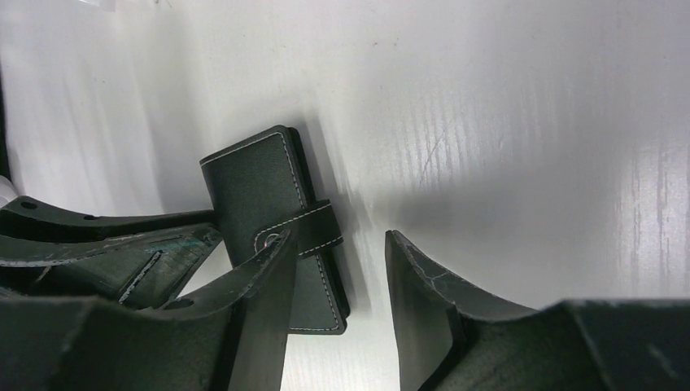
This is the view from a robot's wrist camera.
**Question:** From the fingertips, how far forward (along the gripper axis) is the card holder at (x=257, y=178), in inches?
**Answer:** 1.6 inches.

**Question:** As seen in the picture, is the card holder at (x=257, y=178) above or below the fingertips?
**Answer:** Above.

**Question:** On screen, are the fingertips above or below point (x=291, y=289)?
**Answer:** Above.

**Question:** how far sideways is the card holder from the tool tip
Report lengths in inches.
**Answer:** Left: 1.7 inches.

